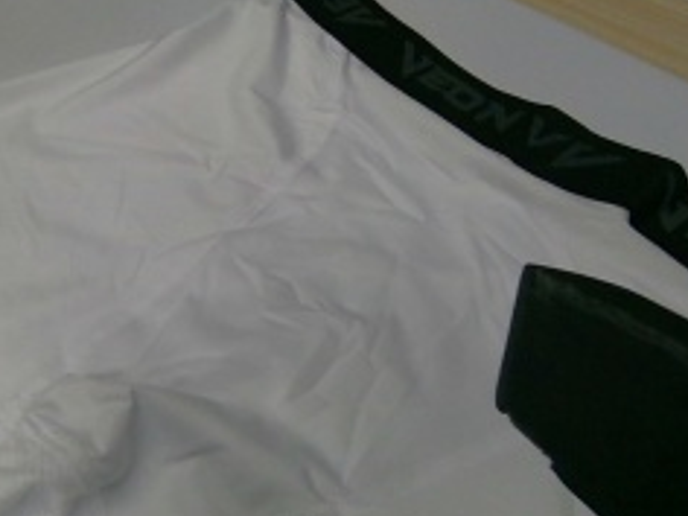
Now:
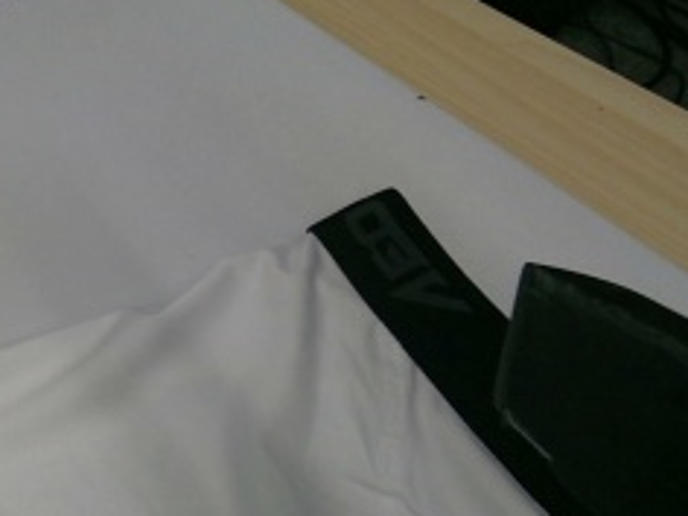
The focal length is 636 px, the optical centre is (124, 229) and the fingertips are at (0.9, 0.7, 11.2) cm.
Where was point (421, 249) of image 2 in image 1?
out of view
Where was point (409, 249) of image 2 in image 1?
out of view
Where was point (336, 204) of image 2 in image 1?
out of view
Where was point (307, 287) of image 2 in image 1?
[280, 18]
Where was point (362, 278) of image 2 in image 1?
[317, 13]
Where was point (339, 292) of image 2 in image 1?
[301, 20]
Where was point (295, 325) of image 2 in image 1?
[272, 37]
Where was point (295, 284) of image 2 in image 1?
[272, 16]
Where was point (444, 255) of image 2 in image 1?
out of view
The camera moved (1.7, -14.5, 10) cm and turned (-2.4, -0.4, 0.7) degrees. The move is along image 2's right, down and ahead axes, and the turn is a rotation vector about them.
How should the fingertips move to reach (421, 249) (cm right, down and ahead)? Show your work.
In image 1: out of view, so can't triangulate
Estimated depth ≈ 22.5 cm
Right of the camera = (x - centre x) · depth / focal length = (421 - 124) · 22.5 / 636 = 10.5 cm
Down from the camera = (y - centre y) · depth / focal length = (249 - 229) · 22.5 / 636 = 0.7 cm
Offset = (right, down, depth) - fingertips = (10.5, 0.7, 22.5) - (0.9, 0.7, 11.2) = (9.6, 0.0, 11.3) cm
Between the fingers? no
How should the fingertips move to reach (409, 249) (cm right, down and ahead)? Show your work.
In image 1: out of view, so can't triangulate
Estimated depth ≈ 22.5 cm
Right of the camera = (x - centre x) · depth / focal length = (409 - 124) · 22.5 / 636 = 10.1 cm
Down from the camera = (y - centre y) · depth / focal length = (249 - 229) · 22.5 / 636 = 0.7 cm
Offset = (right, down, depth) - fingertips = (10.1, 0.7, 22.5) - (0.9, 0.7, 11.2) = (9.2, 0.0, 11.3) cm
Between the fingers? no
